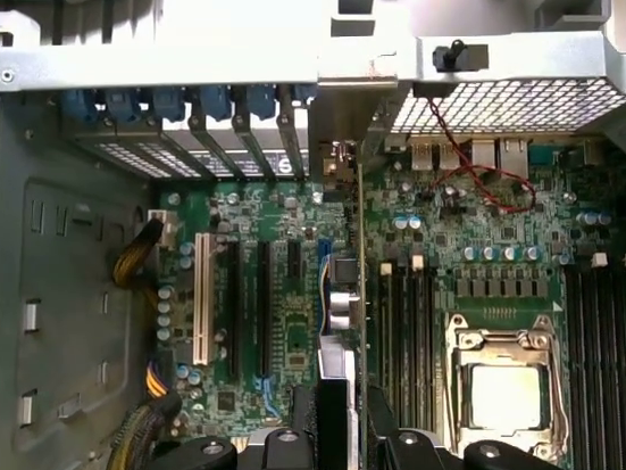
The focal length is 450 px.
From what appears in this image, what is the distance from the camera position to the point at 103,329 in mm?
249

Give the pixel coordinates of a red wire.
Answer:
(485, 170)

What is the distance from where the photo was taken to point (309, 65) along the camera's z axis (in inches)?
6.34

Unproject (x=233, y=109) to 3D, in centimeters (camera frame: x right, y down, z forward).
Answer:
(-3.6, -5.7, 20.2)

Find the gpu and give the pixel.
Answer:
[336,393]

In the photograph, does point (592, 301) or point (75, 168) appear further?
point (592, 301)

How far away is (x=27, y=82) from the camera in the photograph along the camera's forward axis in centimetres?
16.2

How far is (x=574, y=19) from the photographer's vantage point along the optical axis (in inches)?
11.48

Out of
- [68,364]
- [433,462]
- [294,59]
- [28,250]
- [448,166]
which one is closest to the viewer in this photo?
[433,462]

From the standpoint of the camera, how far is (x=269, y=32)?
1.119ft

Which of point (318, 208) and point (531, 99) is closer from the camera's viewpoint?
point (531, 99)

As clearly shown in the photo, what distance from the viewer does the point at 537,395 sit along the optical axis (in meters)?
0.29

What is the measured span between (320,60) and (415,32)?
207 mm

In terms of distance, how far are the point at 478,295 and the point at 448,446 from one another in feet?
0.33

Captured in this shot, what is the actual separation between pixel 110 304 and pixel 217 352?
80mm

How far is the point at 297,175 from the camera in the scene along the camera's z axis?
0.30 meters

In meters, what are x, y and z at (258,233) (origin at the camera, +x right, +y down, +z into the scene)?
(-0.038, -0.001, 0.310)

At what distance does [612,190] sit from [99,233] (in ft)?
1.08

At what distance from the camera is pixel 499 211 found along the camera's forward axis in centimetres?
29.6

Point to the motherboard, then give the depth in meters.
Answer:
(281, 330), 0.304 meters
